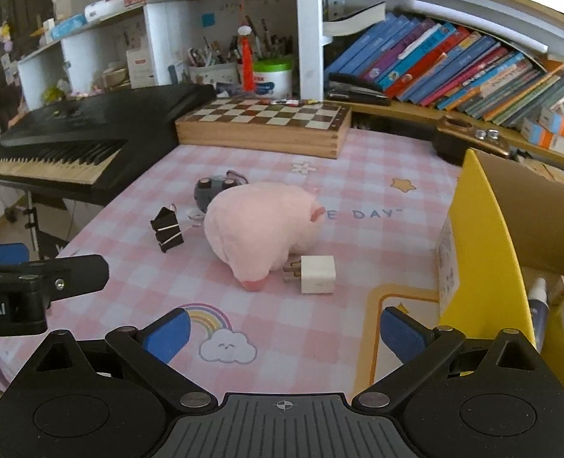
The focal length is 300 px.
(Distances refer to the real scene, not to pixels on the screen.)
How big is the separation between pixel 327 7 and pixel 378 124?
375mm

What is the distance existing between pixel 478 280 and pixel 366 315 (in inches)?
4.09

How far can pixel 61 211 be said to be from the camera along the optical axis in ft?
5.021

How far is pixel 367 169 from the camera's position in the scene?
42.5cm

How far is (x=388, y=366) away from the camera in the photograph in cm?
20.3

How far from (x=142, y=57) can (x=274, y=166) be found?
23.22 inches

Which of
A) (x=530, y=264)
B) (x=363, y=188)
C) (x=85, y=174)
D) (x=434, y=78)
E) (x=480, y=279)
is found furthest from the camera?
(x=434, y=78)

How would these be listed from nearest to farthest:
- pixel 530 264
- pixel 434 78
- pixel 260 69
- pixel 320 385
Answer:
1. pixel 320 385
2. pixel 530 264
3. pixel 434 78
4. pixel 260 69

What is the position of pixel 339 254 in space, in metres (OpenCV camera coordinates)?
(0.057, 0.025, 0.296)

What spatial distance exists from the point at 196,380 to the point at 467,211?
0.244 m

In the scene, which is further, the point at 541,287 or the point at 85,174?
the point at 85,174

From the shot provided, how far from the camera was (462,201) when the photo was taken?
22.6 centimetres

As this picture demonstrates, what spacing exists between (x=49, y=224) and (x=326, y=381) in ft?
6.293

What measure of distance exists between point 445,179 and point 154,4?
2.494 ft

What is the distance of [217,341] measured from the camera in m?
0.228

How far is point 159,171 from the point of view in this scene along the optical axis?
0.451m

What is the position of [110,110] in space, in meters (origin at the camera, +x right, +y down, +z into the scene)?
(-0.415, -0.290, 0.614)

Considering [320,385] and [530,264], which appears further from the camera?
[530,264]

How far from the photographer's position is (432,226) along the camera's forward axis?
0.323 meters

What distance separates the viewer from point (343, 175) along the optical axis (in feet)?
1.350

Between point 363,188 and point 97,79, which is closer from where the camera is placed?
point 363,188

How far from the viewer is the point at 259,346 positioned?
0.733 feet

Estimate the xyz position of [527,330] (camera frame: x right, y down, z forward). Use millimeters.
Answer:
(103, 42, 91)
